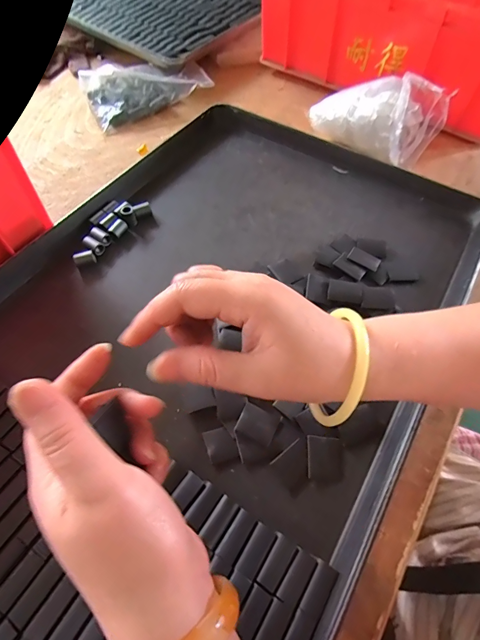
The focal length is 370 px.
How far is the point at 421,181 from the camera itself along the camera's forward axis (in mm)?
450

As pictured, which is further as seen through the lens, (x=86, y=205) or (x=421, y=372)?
(x=86, y=205)

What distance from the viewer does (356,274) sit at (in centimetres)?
37.8

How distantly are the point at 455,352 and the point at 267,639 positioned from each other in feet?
0.666

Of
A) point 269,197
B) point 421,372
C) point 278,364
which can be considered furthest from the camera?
point 269,197

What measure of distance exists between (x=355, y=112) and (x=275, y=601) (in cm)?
49.8

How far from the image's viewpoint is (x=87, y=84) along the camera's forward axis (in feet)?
1.810

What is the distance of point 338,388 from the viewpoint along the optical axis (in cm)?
20.2

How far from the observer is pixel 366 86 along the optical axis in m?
0.454

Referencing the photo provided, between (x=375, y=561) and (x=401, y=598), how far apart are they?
0.087 meters

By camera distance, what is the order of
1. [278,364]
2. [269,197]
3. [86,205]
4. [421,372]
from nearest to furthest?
[278,364] < [421,372] < [86,205] < [269,197]

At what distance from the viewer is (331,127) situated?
19.23 inches

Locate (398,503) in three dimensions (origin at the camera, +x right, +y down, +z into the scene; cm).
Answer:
(12.7, 14.6, 29.5)

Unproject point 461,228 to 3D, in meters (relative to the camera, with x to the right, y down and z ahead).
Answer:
(0.262, -0.108, 0.437)

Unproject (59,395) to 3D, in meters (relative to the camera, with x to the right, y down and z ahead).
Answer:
(-0.079, 0.033, 0.161)

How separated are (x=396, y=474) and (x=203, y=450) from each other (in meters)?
0.145

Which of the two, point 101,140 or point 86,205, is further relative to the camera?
point 101,140

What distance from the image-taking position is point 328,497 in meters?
0.279

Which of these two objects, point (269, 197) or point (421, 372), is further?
point (269, 197)

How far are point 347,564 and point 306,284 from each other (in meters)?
0.236

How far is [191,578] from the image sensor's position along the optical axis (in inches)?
6.17

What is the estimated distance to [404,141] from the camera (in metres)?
0.474

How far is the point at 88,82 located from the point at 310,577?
0.664m
